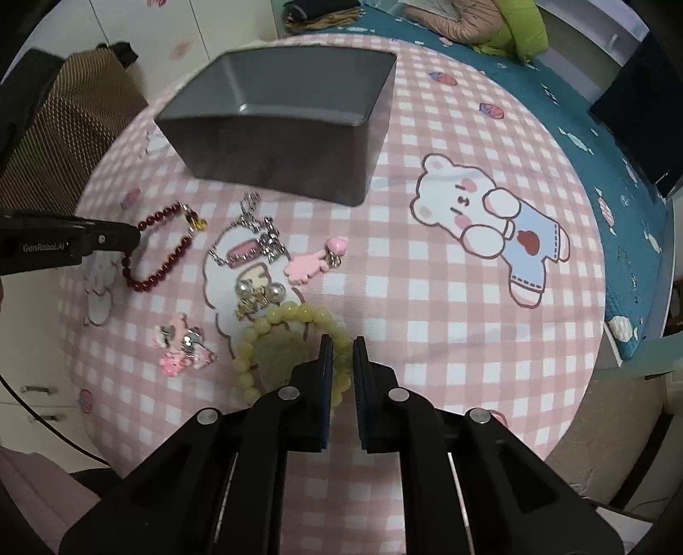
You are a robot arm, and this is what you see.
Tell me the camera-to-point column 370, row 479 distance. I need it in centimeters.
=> 11.5 cm from the camera.
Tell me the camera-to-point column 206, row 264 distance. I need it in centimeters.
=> 15.8 cm from the camera.
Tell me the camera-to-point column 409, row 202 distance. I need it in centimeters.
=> 16.5 cm from the camera.
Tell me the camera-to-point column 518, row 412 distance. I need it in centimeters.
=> 12.0 cm from the camera.
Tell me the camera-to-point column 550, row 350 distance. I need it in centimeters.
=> 13.0 cm from the camera.
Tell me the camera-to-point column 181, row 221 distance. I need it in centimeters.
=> 17.0 cm from the camera.
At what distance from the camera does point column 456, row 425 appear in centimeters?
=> Point column 456, row 425 sits about 6.7 cm away.
